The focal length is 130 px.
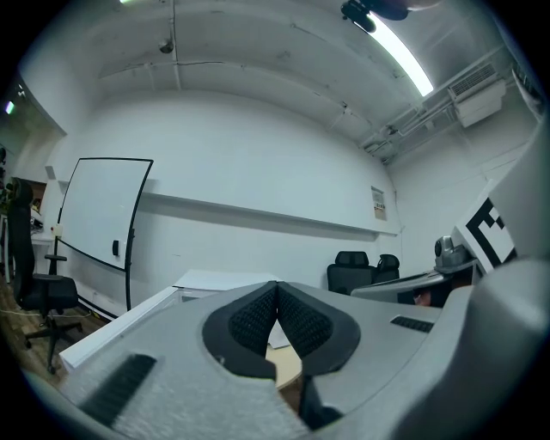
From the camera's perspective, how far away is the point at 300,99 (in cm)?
138.3

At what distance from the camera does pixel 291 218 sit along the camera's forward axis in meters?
1.327

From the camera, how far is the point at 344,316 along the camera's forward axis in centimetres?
5.3

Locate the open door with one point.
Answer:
(116,323)

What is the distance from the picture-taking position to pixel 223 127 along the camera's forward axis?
120.4cm

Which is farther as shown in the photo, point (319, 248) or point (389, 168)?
point (389, 168)

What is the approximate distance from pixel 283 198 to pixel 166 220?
1.140 metres

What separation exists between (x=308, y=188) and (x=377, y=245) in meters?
1.545

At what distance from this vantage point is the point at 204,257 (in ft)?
3.478

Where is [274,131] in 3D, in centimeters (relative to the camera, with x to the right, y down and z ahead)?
(0.0, -106.3, 139.8)

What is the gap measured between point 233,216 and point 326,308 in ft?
4.016

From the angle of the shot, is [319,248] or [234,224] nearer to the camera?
[234,224]

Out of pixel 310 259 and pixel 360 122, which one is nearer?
pixel 310 259

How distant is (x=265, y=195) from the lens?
119.4 centimetres

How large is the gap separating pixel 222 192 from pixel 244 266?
0.709 meters

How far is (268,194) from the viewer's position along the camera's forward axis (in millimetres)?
1205

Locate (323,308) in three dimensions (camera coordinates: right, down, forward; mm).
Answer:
(28, 52, 63)

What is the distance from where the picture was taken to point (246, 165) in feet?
3.919
